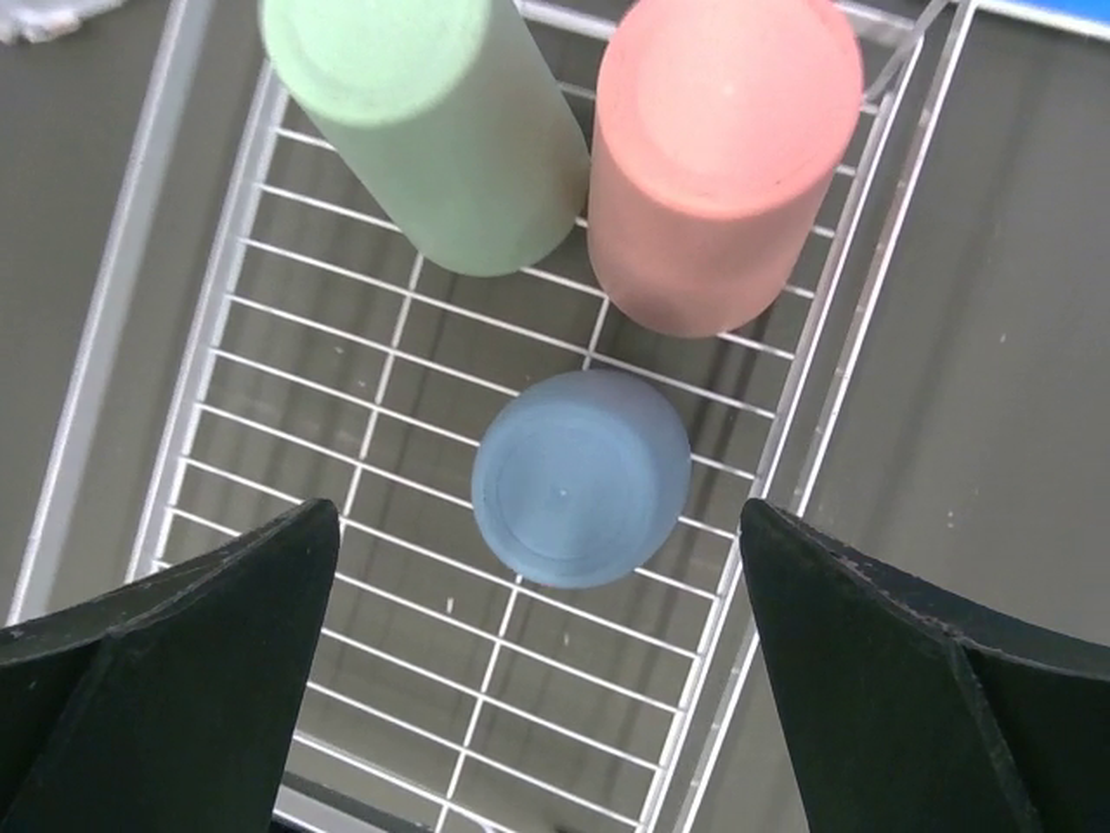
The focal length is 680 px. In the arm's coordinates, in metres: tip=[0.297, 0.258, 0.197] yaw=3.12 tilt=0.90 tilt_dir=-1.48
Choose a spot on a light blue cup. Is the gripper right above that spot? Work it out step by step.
Light blue cup: at (580, 485)
Spot straight below the gripper: (557, 499)
Error right in the picture ~ 0.006 m
Error up in the picture ~ 0.004 m
Picture right, in the arm's axes = (cos(yaw), sin(yaw)) = (cos(3.12), sin(3.12)) = (-1.000, 0.022)
Picture up, in the arm's axes = (-sin(yaw), cos(yaw)) = (-0.022, -1.000)
Move = error right * picture right + error up * picture up = 0.006 * (-1.000, 0.022) + 0.004 * (-0.022, -1.000) = (-0.006, -0.004) m
Target = tip + move = (0.297, 0.258) + (-0.006, -0.004) = (0.291, 0.254) m
Distance to move = sqrt((-0.006)**2 + (-0.004)**2) = 0.007 m
Lined up (within 0.02 m)? 0.007 < 0.02, so yes
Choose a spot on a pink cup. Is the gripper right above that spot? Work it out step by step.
Pink cup: at (725, 96)
Spot straight below the gripper: (557, 499)
Error right in the picture ~ 0.041 m
Error up in the picture ~ 0.094 m
Picture right, in the arm's axes = (cos(yaw), sin(yaw)) = (cos(3.12), sin(3.12)) = (-1.000, 0.022)
Picture up, in the arm's axes = (-sin(yaw), cos(yaw)) = (-0.022, -1.000)
Move = error right * picture right + error up * picture up = 0.041 * (-1.000, 0.022) + 0.094 * (-0.022, -1.000) = (-0.043, -0.093) m
Target = tip + move = (0.297, 0.258) + (-0.043, -0.093) = (0.254, 0.165) m
Distance to move = sqrt((-0.043)**2 + (-0.093)**2) = 0.102 m
Lined up (within 0.02 m)? 0.102 >= 0.02, so no
